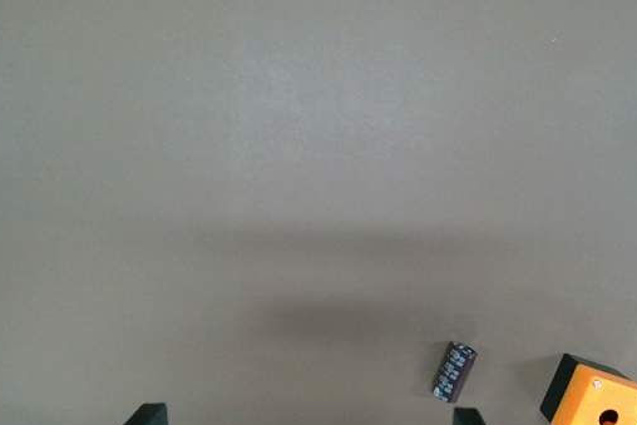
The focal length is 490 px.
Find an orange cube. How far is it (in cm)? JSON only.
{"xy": [597, 406], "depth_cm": 49.5}
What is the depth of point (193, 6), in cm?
47.5
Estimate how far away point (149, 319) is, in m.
0.529
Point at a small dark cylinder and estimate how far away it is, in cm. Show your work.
Position in the image: (455, 371)
Edges: (440, 399), (465, 345)
Size in pixels = √((465 - 440)² + (399 - 345)²) = 60 px
Actual size ≈ 6.6 cm
Depth = focal length × actual size / size in pixels = 490 × 6.6 / 60 = 53.9 cm
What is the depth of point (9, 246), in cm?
51.1
